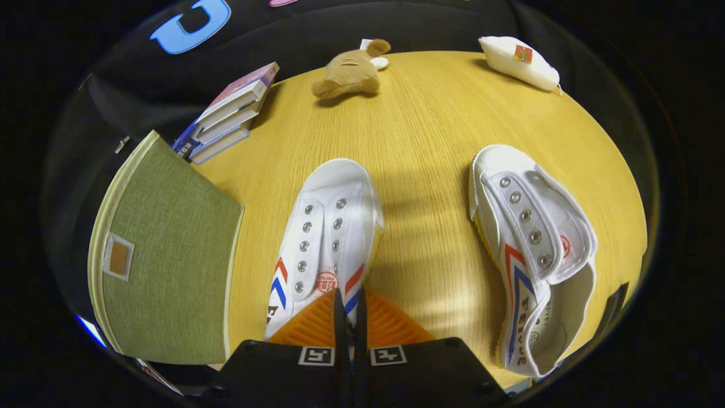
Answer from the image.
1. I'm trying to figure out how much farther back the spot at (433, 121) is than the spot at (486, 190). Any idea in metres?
about 0.111 m
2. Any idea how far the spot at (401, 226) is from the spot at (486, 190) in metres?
about 0.084 m
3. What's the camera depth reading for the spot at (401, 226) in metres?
about 0.188 m
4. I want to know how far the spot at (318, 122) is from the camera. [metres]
about 0.326 m
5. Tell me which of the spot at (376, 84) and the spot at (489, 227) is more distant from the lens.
the spot at (376, 84)
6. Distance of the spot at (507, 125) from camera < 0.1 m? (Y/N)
N
